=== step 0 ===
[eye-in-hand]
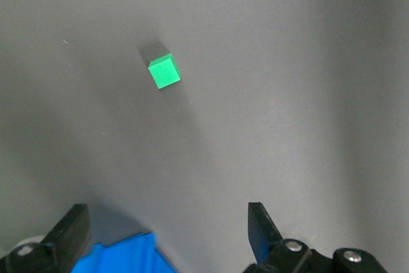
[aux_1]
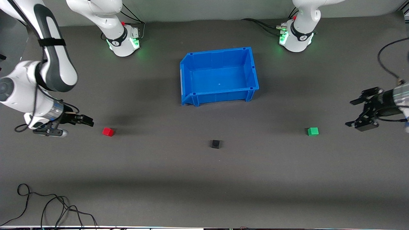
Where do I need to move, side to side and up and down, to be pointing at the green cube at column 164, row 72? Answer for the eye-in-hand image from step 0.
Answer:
Left: 2.2 cm, up: 10.7 cm.
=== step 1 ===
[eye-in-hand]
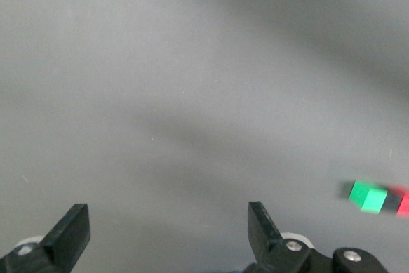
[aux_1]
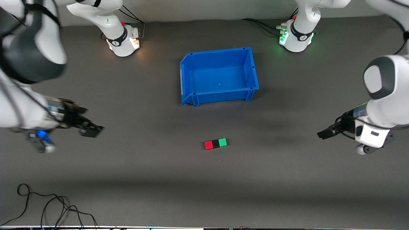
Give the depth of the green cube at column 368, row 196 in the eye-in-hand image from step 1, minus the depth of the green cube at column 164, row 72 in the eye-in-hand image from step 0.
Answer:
6.1 cm.
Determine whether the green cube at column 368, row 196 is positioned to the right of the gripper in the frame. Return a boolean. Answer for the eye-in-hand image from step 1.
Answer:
True
